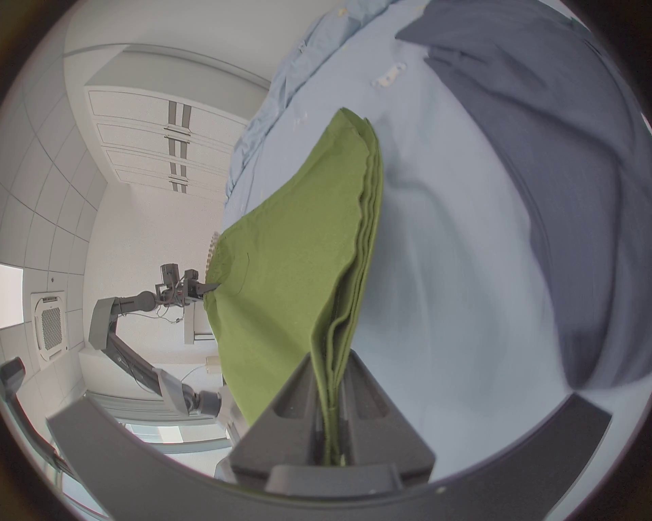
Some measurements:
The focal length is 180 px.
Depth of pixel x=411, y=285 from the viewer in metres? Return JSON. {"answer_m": 0.109}
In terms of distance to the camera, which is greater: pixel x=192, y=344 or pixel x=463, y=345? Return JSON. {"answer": "pixel x=192, y=344"}
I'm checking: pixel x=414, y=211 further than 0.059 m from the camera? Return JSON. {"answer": true}
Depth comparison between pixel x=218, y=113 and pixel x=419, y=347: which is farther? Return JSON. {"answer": "pixel x=218, y=113"}
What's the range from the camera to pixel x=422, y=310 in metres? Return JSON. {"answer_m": 0.100}
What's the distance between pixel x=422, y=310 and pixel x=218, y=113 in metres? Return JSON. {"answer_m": 1.565}
